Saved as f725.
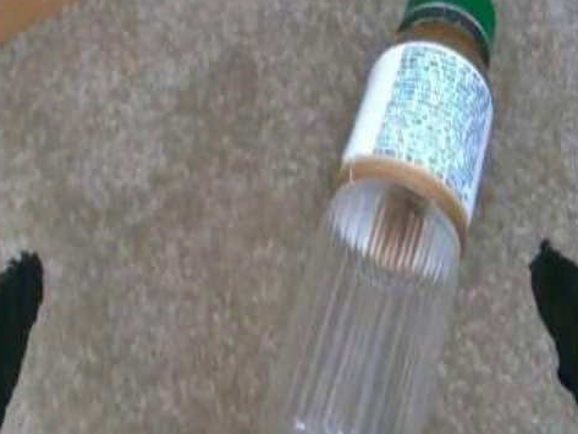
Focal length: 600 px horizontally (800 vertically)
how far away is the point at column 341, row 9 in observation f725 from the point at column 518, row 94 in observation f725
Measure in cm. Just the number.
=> 9.4
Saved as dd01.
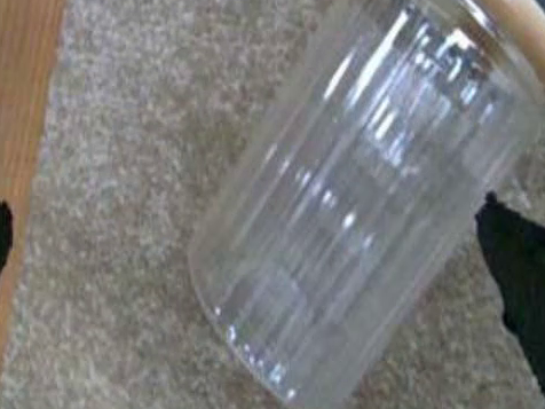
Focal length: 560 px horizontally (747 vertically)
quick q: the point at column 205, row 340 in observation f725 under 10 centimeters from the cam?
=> No
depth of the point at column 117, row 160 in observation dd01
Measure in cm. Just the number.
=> 21.6
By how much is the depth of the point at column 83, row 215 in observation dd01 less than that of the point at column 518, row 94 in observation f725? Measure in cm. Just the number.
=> 7.4
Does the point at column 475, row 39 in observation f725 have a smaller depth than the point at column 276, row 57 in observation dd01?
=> No
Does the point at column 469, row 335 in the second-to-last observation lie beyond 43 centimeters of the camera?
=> No
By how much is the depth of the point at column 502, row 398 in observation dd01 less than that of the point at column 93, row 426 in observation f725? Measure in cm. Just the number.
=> 7.7
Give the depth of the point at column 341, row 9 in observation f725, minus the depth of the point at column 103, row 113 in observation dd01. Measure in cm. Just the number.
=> 10.5
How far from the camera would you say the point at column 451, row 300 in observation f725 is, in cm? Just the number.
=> 24.7
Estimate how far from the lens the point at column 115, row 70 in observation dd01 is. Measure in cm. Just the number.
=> 22.0
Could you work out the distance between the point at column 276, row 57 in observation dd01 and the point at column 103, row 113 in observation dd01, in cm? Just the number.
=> 7.6
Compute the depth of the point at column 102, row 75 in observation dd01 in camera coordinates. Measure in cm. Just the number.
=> 22.2
